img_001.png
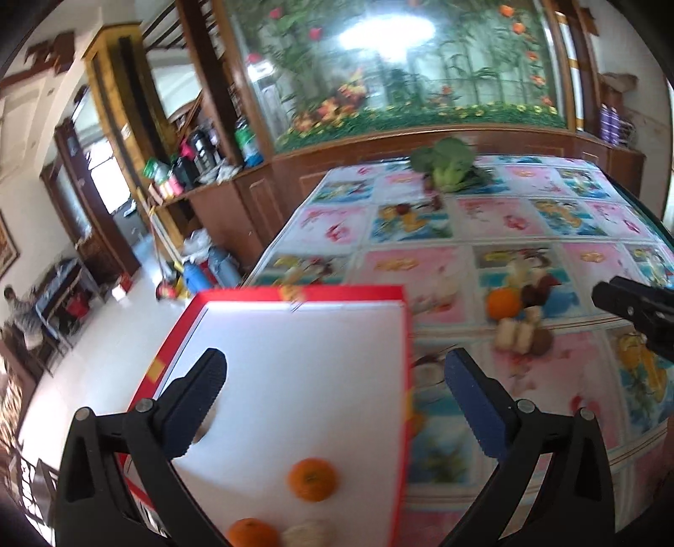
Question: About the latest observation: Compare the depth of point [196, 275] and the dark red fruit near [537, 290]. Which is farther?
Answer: point [196, 275]

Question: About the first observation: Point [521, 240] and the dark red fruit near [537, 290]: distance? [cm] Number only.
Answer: 11.7

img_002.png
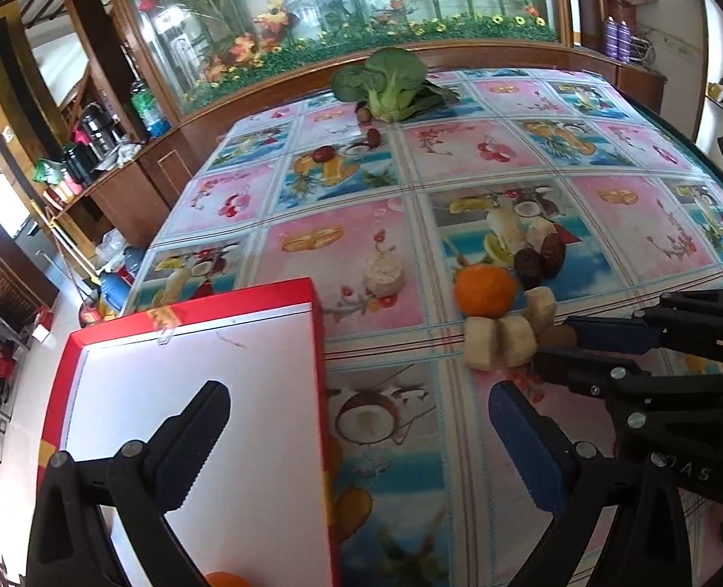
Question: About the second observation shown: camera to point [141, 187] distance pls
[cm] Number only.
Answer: 106.5

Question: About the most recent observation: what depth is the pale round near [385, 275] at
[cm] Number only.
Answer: 18.4

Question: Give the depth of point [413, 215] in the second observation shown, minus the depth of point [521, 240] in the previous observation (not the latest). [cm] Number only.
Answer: -4.7

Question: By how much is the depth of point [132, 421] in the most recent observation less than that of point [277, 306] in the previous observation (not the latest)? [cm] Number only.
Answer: 13.1

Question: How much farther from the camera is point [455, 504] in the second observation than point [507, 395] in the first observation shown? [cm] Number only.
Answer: 4.7

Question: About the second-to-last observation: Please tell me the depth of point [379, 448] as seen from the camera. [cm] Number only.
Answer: 15.4

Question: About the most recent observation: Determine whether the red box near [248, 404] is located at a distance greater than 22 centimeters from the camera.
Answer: no

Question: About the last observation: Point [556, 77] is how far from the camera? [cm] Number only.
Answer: 37.3

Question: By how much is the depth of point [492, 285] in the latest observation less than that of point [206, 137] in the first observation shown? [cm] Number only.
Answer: 126.8

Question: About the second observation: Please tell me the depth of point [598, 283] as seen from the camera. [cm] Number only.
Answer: 16.0

